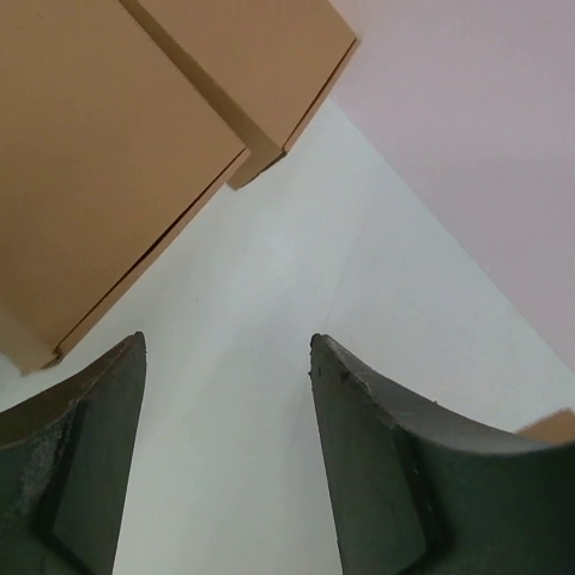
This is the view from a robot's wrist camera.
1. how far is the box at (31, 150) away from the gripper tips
15.0 centimetres.
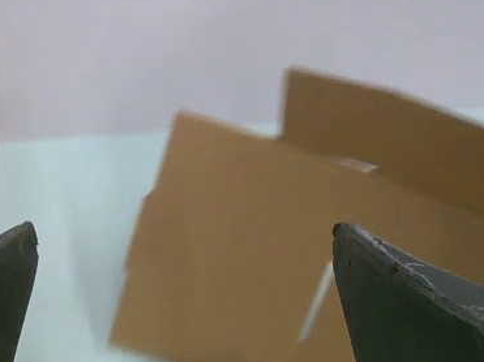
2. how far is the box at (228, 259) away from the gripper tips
20.1 centimetres.
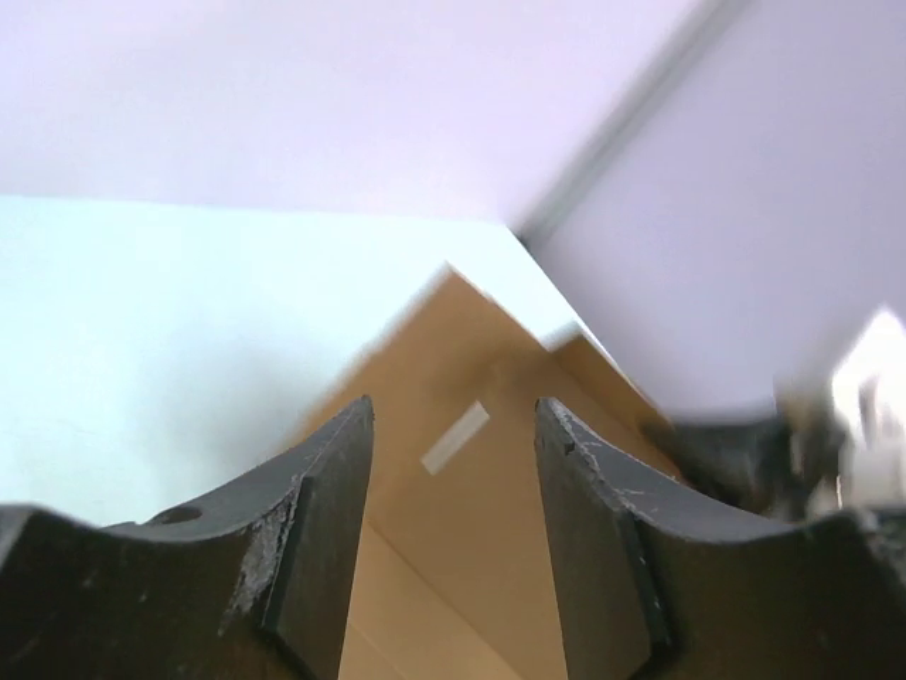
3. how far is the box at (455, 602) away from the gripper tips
30.0 centimetres.
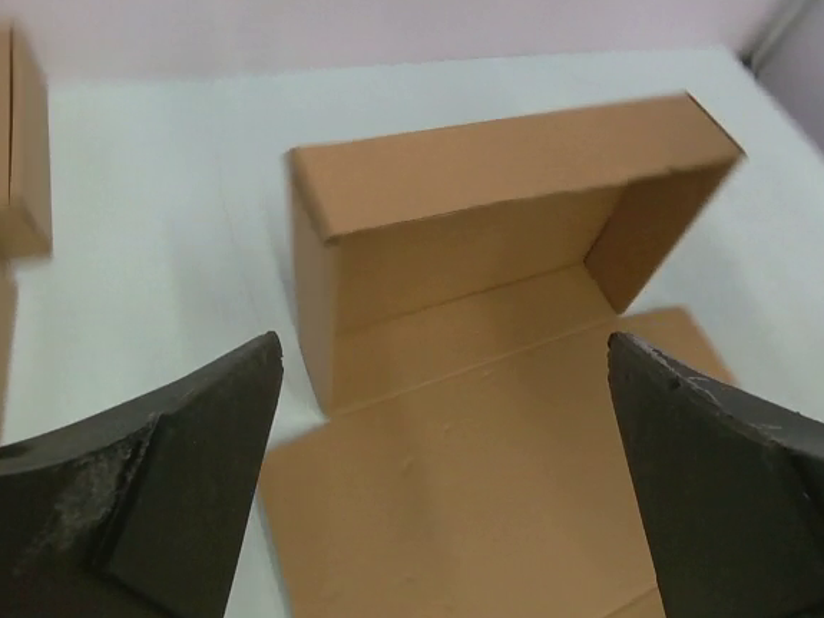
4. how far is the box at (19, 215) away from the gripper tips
34.9 centimetres.
